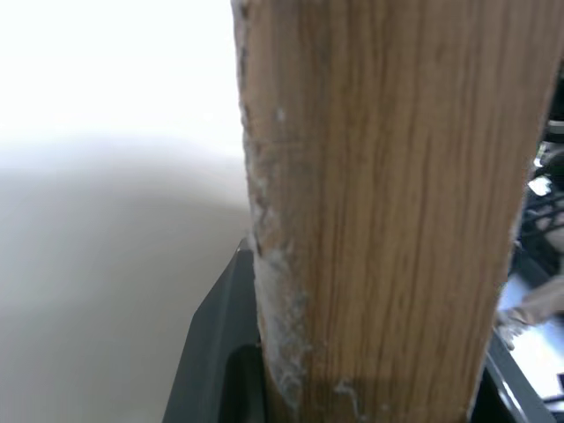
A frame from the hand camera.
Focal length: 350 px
Q1. How far do you reckon the spot at pixel <488, 372> is from the spot at pixel <202, 352>, in cm? Roughly is fine.
A1. Roughly 5cm

Q2. The spot at pixel <224, 359>: more than 3cm from the lens or not?
A2. Yes

Q3. Could you tell me how far apart the spot at pixel <171, 406> and the spot at pixel <217, 355> really are, in cm? Roughly is fine.
A3. Roughly 1cm

Q4. What's the distance to the spot at pixel <171, 406> from the camera position, in cm? Roughly is fine.
A4. Roughly 6cm

Q5. Depth to the spot at pixel <202, 352>, please. Measure in cm. Roughly is fine.
A5. Roughly 6cm

